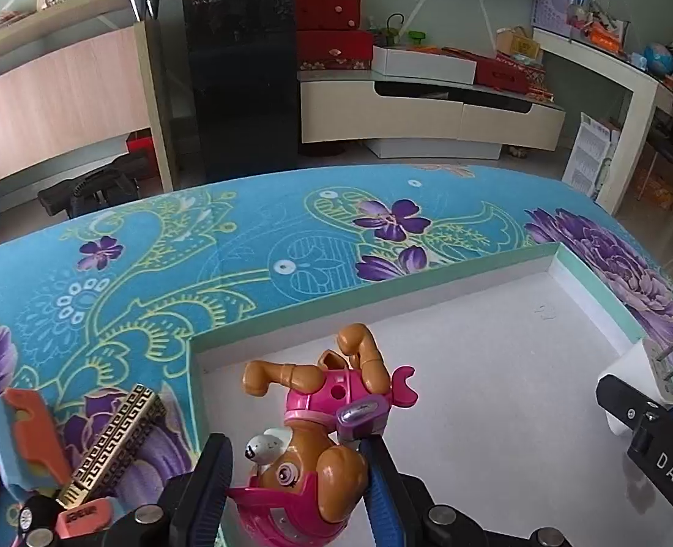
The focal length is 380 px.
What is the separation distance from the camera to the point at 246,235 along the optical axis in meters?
0.287

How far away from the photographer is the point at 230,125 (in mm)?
1103

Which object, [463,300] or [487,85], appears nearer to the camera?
[463,300]

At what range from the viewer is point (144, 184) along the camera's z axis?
119.2cm

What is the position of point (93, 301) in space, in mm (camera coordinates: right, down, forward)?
(-173, 14, 229)

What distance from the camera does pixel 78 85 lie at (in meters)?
0.930

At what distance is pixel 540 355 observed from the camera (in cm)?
22.0

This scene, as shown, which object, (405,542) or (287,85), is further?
(287,85)

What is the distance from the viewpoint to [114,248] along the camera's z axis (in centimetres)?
27.1

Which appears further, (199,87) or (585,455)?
(199,87)

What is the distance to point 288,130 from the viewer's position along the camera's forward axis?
117.9 centimetres

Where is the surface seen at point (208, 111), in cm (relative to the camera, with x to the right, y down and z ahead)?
(-37.5, -52.2, 104.7)

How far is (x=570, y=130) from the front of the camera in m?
1.710

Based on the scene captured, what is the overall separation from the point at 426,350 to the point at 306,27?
1.339 m

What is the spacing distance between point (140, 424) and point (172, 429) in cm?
1.9

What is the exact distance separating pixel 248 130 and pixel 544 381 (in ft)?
3.754

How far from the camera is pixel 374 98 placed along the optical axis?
1.216 m

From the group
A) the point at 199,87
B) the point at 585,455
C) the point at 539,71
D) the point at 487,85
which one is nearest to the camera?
the point at 585,455

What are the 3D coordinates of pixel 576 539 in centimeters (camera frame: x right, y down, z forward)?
(13.2, 12.6, 12.8)

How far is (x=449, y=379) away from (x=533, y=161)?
6.278ft

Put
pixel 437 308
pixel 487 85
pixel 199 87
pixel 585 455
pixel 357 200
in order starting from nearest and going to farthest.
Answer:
pixel 585 455 < pixel 437 308 < pixel 357 200 < pixel 199 87 < pixel 487 85

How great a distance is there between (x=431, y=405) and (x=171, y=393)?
0.478 feet

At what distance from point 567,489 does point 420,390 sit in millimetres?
105
